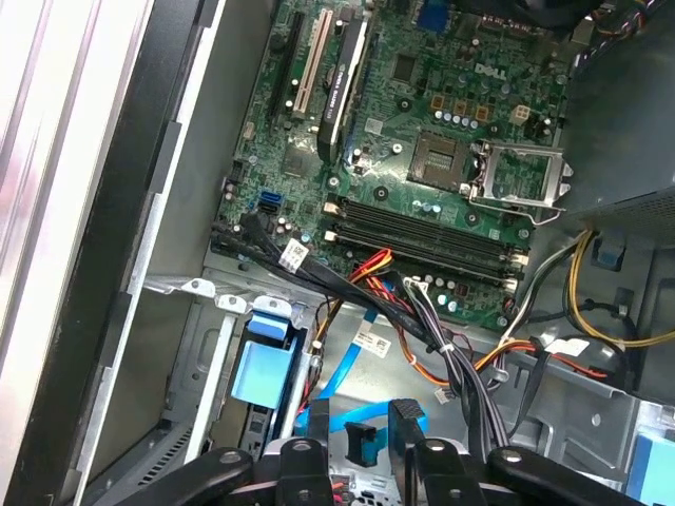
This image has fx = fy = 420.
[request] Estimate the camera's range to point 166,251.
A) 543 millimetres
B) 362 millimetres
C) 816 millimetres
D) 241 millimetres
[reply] D)
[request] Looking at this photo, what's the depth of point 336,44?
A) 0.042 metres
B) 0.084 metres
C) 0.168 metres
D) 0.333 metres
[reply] D)
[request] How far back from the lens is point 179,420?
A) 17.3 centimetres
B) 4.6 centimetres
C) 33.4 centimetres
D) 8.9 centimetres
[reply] C)
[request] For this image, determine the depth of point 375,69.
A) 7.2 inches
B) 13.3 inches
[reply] B)
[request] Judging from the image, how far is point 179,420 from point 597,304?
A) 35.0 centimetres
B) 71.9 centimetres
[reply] A)
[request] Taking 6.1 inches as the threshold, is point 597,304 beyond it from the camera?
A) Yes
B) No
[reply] A)
